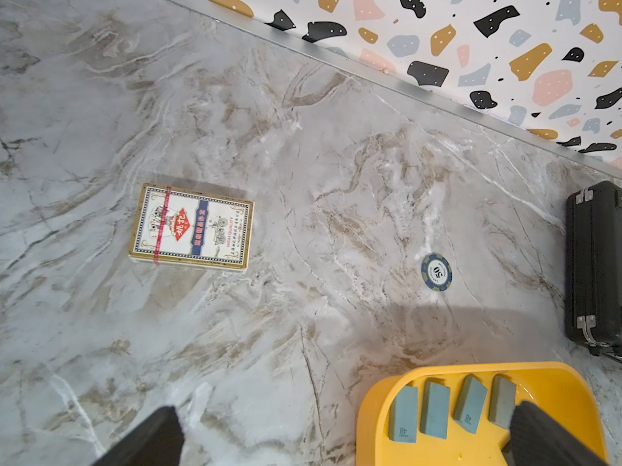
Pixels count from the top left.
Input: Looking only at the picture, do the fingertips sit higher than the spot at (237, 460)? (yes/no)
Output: yes
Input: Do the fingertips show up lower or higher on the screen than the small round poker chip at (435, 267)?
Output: lower
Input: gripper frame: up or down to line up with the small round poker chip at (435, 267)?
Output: down
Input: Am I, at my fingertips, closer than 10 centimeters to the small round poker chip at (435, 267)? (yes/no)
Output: no
